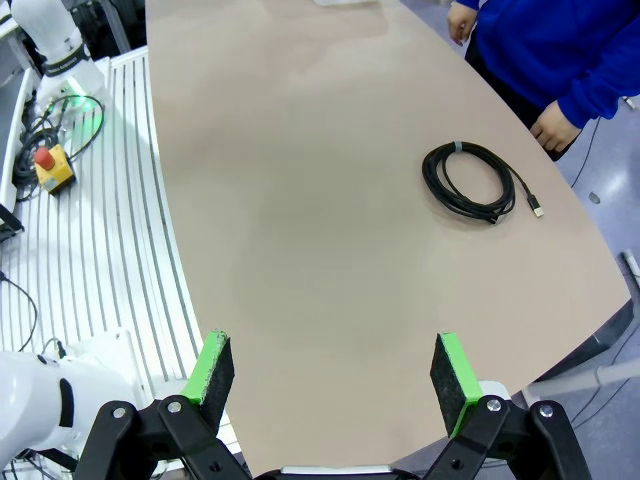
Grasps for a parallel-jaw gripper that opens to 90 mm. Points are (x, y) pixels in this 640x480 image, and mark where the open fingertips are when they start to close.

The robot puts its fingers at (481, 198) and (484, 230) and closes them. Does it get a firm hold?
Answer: Yes

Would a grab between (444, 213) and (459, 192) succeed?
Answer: Yes

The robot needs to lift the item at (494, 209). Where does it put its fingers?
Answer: [[471, 195], [472, 230]]

